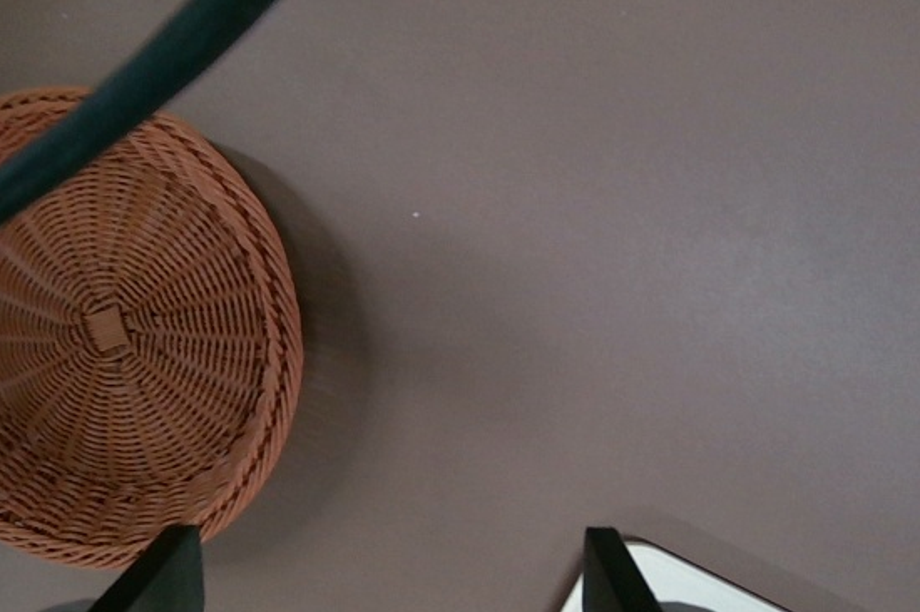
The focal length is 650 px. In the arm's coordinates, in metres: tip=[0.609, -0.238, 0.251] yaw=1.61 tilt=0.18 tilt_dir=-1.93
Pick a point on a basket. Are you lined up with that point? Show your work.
Basket: pixel (99, 326)
Where the gripper would land: (488, 371)
Gap right in the picture ≈ -0.253 m
Gap up in the picture ≈ 0.029 m
Picture right, in the arm's axes = (cos(yaw), sin(yaw)) = (cos(1.61), sin(1.61)) = (-0.039, 0.999)
Picture up, in the arm's axes = (-sin(yaw), cos(yaw)) = (-0.999, -0.039)
Move = gap right × picture right + gap up × picture up = -0.253 × (-0.039, 0.999) + 0.029 × (-0.999, -0.039) = (-0.019, -0.254) m
Target = tip + move = (0.609, -0.238) + (-0.019, -0.254) = (0.590, -0.492) m
Distance to move = √((-0.019)² + (-0.254)²) = 0.255 m
Lined up (within 0.02 m)? 0.255 ≥ 0.02, so no
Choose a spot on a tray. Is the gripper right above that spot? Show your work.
Tray: pixel (700, 587)
Where the gripper would land: (488, 371)
Gap right in the picture ≈ 0.129 m
Gap up in the picture ≈ -0.133 m
Picture right, in the arm's axes = (cos(yaw), sin(yaw)) = (cos(1.61), sin(1.61)) = (-0.039, 0.999)
Picture up, in the arm's axes = (-sin(yaw), cos(yaw)) = (-0.999, -0.039)
Move = gap right × picture right + gap up × picture up = 0.129 × (-0.039, 0.999) + (-0.133) × (-0.999, -0.039) = (0.128, 0.134) m
Target = tip + move = (0.609, -0.238) + (0.128, 0.134) = (0.737, -0.104) m
Distance to move = √(0.128² + 0.134²) = 0.185 m
Lined up (within 0.02 m)? 0.185 ≥ 0.02, so no
